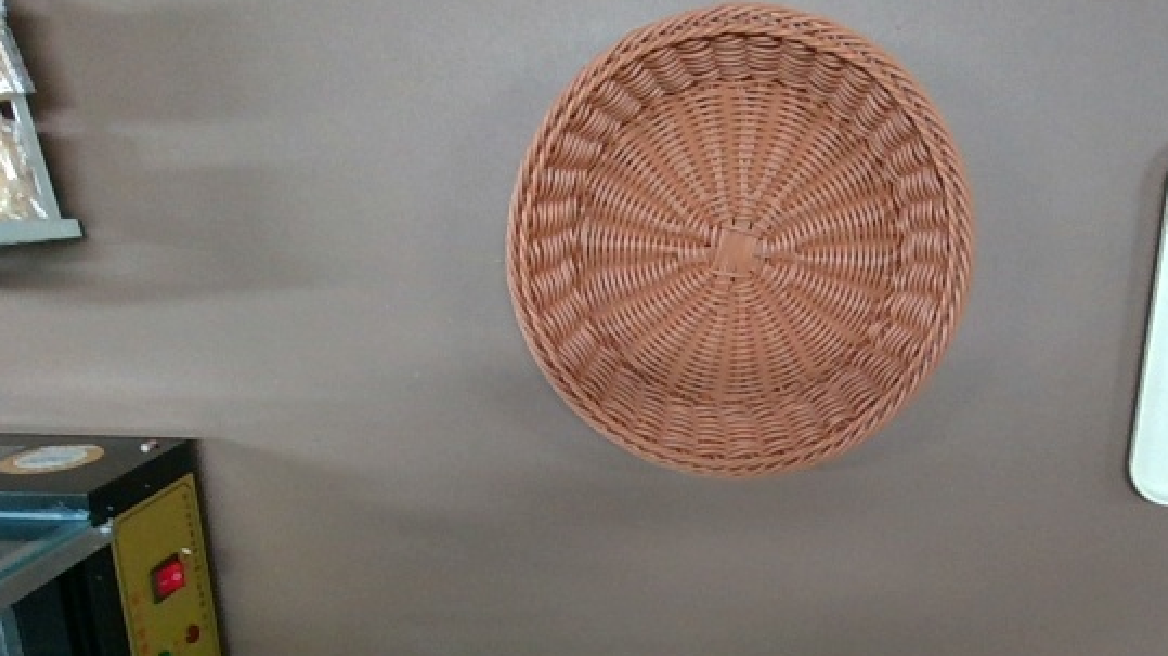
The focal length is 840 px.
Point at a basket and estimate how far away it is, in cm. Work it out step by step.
Pixel: (742, 245)
Edge pixels: (740, 5), (740, 475)
Span in the image = 475 - 5 = 470 px
Actual span ~ 29.5 cm
Depth = focal length * actual span / span in the image = 840 * 29.5 / 470 = 52.7 cm
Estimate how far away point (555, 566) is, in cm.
64.8
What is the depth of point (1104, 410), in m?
0.61
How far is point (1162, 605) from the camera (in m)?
0.65
